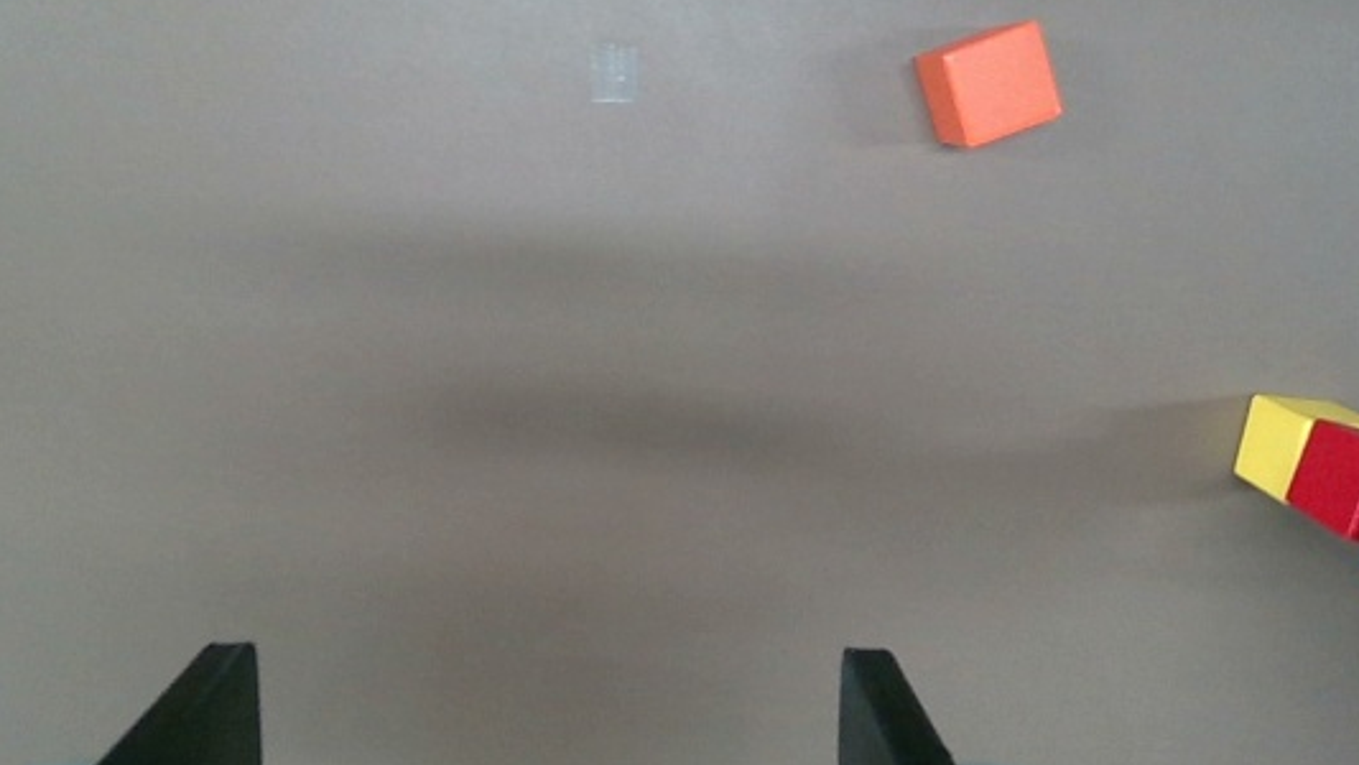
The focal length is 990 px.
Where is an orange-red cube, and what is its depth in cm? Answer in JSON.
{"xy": [990, 82], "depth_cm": 48.7}
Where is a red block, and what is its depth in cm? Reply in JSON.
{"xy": [1357, 478], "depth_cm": 48.3}
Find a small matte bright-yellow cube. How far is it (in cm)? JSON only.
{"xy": [1278, 419], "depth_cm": 54.4}
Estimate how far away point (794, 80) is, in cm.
52.6
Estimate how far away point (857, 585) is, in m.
0.590
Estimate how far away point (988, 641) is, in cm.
59.9
